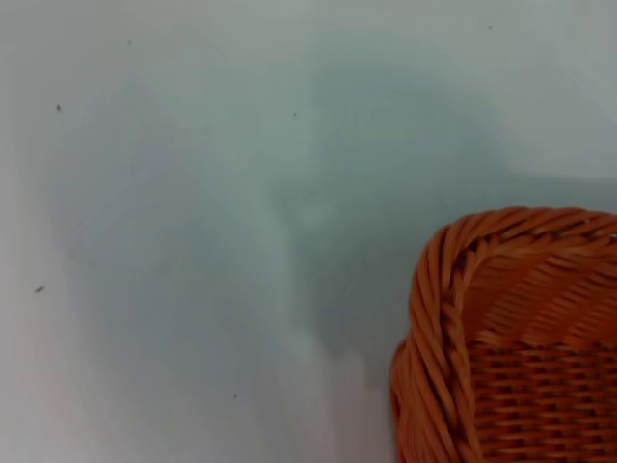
Comparing how far pixel (415, 227) and pixel (166, 383) are from the camera, the farther is pixel (415, 227).
The distance between the lens and pixel (352, 381) is 0.263 m.
The distance from the camera to pixel (162, 121) is 0.275 m.
The 3D distance between pixel (481, 152) and pixel (162, 121) comes to 0.169 m.
